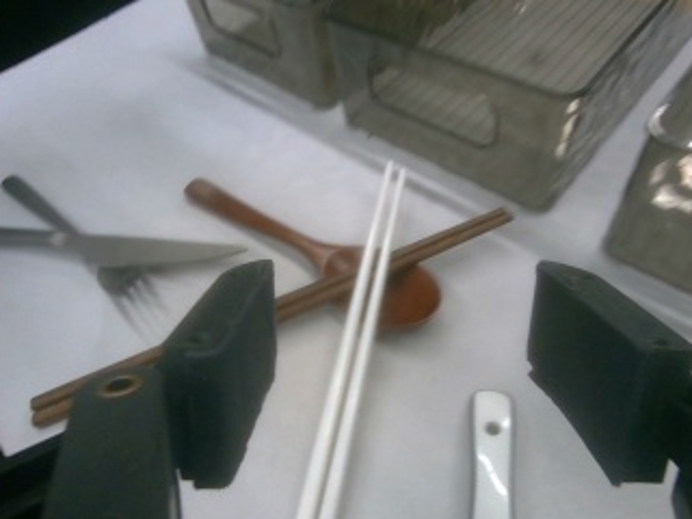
Query: Along the viewing direction, how far away is the spoon handle at (x=491, y=455) (cm)? A rough figure will do.
Result: Around 18 centimeters.
Query: distance from camera to the white chopsticks at (x=357, y=334) (cm)? A rough figure will do.
Result: Estimated at 23 centimeters.
Query: How far is the spot at pixel (x=351, y=161) from me, looking through this camera (cm)? A rough figure will do.
Result: Roughly 30 centimeters from the viewpoint.
